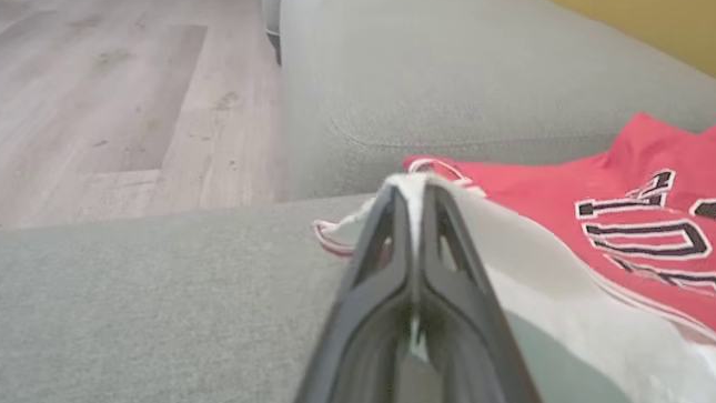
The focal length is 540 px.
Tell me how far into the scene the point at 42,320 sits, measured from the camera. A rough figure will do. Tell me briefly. The z-distance from the camera to the point at 42,320 is 10 in.
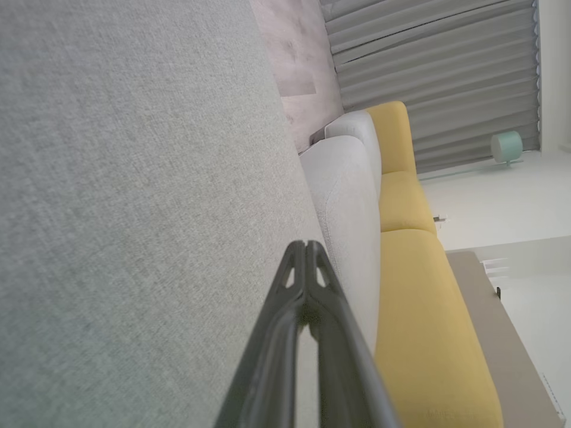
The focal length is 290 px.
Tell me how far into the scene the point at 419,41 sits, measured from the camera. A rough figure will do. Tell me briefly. The z-distance from the camera to the point at 419,41 is 119 in.
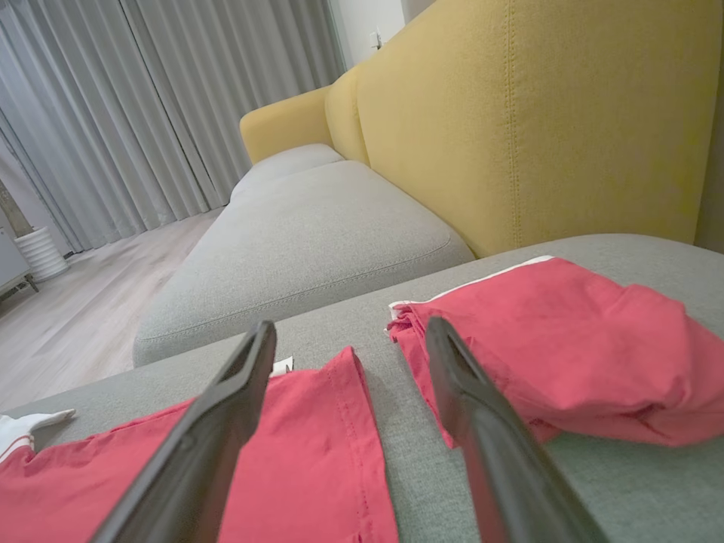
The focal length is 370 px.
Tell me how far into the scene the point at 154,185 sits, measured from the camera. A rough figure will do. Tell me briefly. The z-distance from the camera to the point at 154,185 is 132 in.
